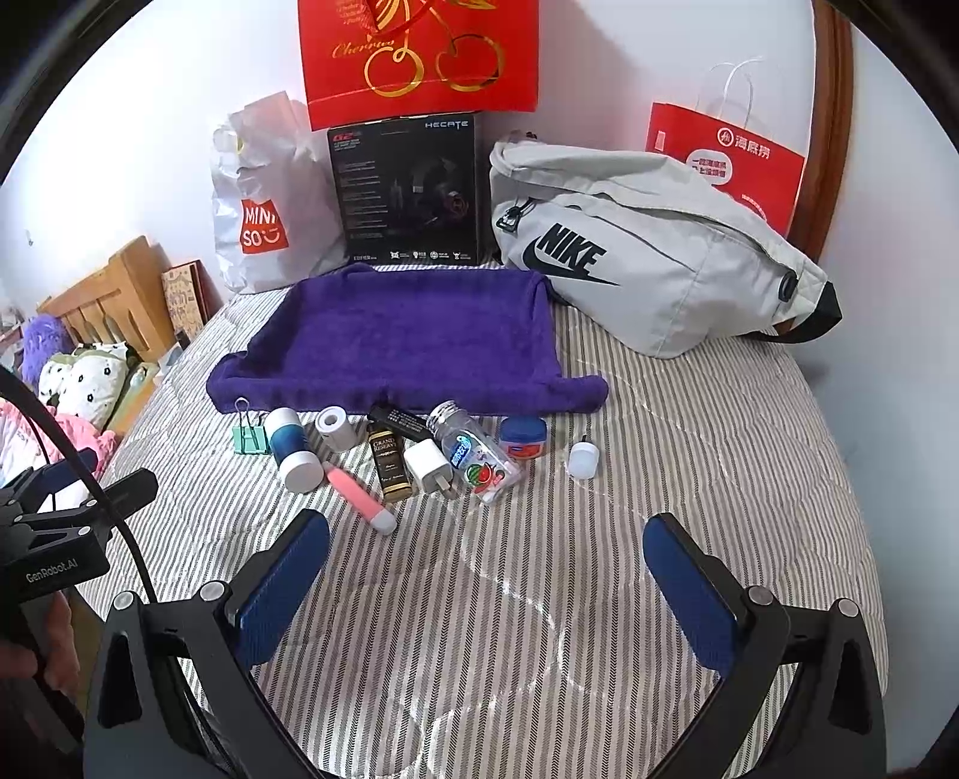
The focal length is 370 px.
In a horizontally flipped copy of this image, which side of the pink tube would the small white cap seen at (583, 460) be on, left or right? Left.
Hauling the small white cap seen at (583, 460) over to the green binder clip, which side of the small white cap seen at (583, 460) is the leading side, right or left? Left.
Which vertical rule-of-thirds line is the white tape roll farther from: left or right? Right.
If a robot asked for the item further right, in the camera's view, chose wrongly, which did it take, the green binder clip or the white charger? The green binder clip.
